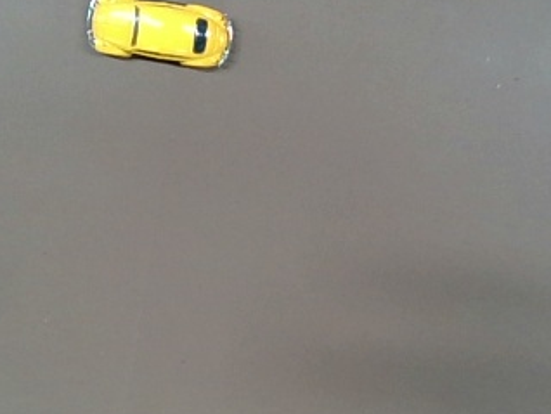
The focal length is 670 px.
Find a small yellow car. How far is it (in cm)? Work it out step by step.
Pixel: (127, 25)
Endpoints: (88, 19), (231, 43)
Span in the image = √((231 - 88)² + (43 - 19)²) = 145 px
Real span ≈ 11.2 cm
Distance from the camera = focal length × real span / span in the image = 670 × 11.2 / 145 = 51.8 cm
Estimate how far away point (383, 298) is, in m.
0.593
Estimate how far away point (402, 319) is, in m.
0.598
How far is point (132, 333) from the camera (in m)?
0.603
